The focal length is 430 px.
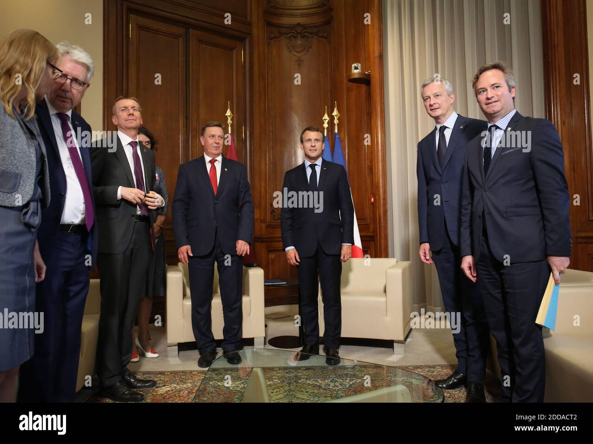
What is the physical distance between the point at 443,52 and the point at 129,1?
3.33 m

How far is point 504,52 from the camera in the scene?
4137 millimetres

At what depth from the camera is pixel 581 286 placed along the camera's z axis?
7.38 feet

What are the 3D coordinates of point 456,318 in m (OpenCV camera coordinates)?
(0.90, 0.55, 2.43)

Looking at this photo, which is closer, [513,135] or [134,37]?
[513,135]

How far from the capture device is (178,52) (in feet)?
16.1

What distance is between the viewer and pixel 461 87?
443cm

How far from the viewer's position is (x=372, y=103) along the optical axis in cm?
494

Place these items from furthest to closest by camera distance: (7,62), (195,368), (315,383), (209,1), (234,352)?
(209,1), (195,368), (234,352), (315,383), (7,62)

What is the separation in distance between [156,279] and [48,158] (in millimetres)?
1683

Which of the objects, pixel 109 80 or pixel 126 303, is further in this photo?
pixel 109 80

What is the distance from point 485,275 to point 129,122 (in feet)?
7.22

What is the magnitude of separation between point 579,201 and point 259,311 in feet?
8.97

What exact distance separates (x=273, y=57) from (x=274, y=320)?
3.28 m

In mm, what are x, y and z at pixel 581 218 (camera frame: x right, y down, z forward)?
(2321, -25, 3501)

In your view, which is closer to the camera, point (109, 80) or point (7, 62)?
point (7, 62)

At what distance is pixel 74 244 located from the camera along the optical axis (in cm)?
182

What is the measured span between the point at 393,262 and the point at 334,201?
0.97 metres

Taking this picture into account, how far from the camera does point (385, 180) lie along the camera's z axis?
486 cm

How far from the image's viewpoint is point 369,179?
5.16 meters

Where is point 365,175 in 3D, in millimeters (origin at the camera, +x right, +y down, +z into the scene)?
(843, -568, 5231)

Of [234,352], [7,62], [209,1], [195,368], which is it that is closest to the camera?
[7,62]

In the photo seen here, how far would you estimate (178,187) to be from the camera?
312 cm
